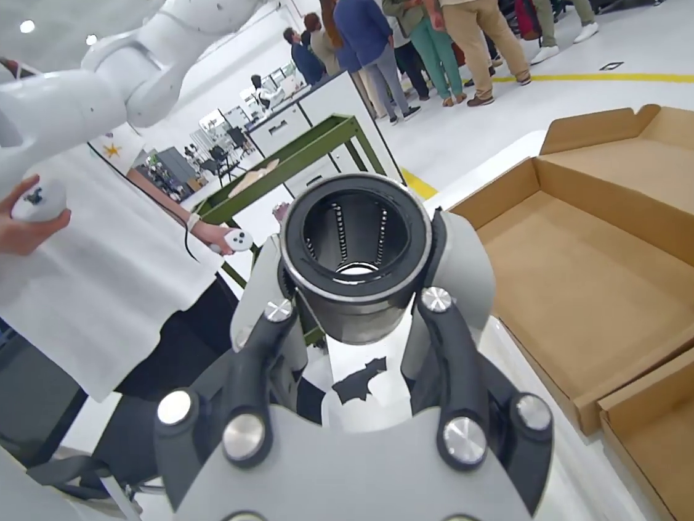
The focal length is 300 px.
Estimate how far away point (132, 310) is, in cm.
55.6
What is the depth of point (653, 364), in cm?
20.3
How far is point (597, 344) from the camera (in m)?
0.286
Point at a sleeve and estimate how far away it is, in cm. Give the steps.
Location: (122, 146)
Opposite edges: (105, 160), (139, 135)
Size in pixels = sqrt((139 - 105)**2 + (160 - 135)**2) = 42 px
Physical size ~ 8.5 cm
Depth = focal length * physical size / size in pixels = 300 * 8.5 / 42 = 60.7 cm
